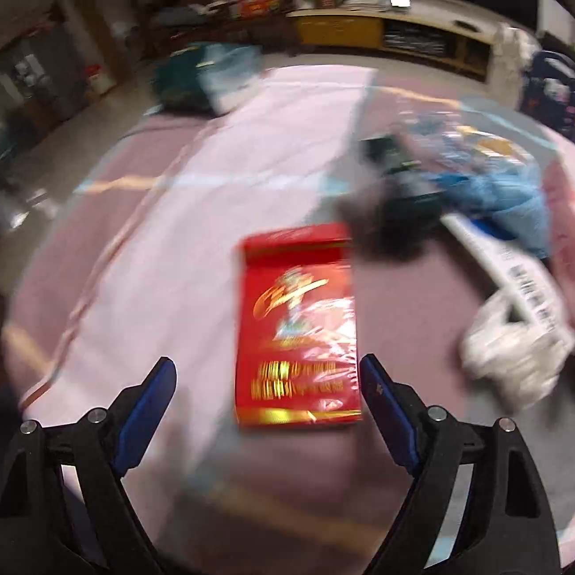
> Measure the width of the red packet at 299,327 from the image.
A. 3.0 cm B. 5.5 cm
B.
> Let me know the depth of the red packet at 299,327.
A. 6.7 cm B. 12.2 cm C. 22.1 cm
B.
